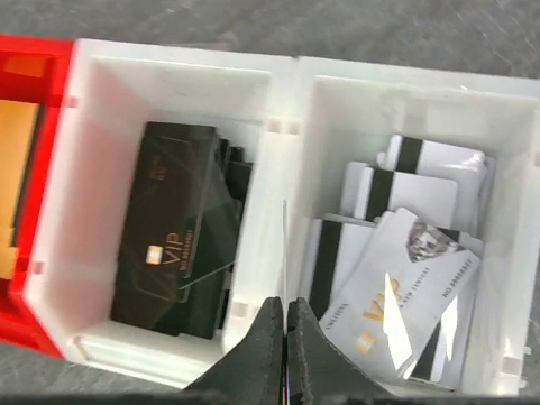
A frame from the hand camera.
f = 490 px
Checking alignment with the white bin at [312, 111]: does the arm go left or right? Reply in plain English.
Answer: Looks like right.
